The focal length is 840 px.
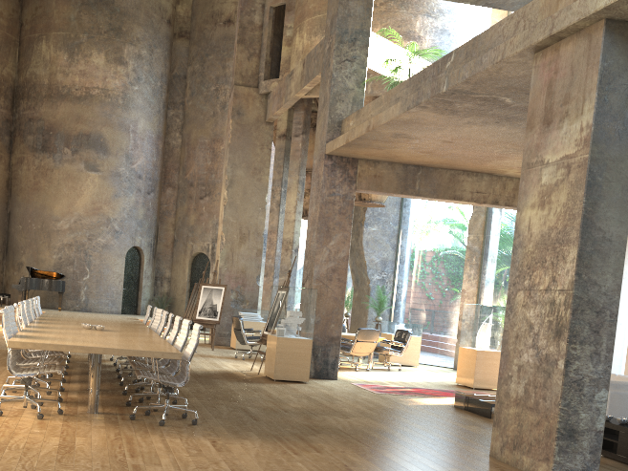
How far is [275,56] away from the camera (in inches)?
910

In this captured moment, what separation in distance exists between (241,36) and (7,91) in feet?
32.7

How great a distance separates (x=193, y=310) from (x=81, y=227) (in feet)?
22.9

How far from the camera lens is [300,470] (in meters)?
6.55

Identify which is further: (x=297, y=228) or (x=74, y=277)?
(x=74, y=277)

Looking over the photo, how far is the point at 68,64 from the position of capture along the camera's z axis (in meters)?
26.9

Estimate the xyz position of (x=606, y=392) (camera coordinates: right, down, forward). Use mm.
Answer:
(2487, 1340, 7254)

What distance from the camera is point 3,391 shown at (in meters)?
8.54

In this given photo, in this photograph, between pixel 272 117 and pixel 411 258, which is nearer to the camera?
pixel 272 117

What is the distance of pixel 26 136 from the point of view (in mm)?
27162

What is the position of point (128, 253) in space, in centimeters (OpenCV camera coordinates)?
(-613, 58, 2762)

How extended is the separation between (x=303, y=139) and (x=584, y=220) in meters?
14.1

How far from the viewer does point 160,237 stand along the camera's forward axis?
29.1 m

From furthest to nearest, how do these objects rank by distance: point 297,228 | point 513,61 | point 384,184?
point 297,228
point 384,184
point 513,61

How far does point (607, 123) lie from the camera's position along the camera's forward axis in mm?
7347

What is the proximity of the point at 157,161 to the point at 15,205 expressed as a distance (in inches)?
192

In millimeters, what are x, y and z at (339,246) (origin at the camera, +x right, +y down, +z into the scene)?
(440, 210, 14742)

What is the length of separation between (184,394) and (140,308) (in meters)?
17.7

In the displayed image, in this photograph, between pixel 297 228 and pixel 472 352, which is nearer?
pixel 472 352

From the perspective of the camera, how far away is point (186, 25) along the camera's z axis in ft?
97.7

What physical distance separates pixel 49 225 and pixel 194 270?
502 cm

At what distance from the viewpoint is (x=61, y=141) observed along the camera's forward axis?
26.7 metres

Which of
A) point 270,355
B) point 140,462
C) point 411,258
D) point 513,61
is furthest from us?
point 411,258
